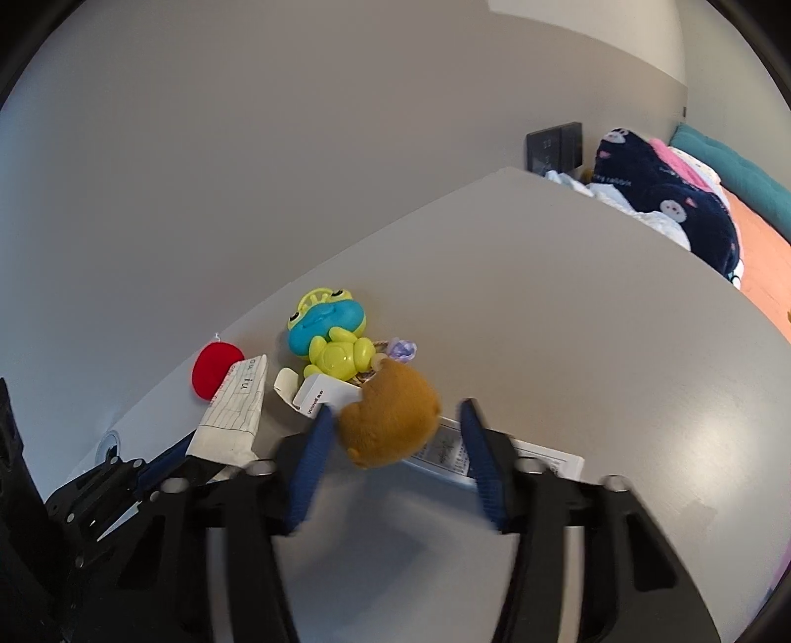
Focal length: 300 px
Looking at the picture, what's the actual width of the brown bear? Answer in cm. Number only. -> 2.9
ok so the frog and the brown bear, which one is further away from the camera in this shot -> frog
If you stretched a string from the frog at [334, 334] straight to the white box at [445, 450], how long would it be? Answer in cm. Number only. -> 9.2
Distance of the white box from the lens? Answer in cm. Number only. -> 12.5
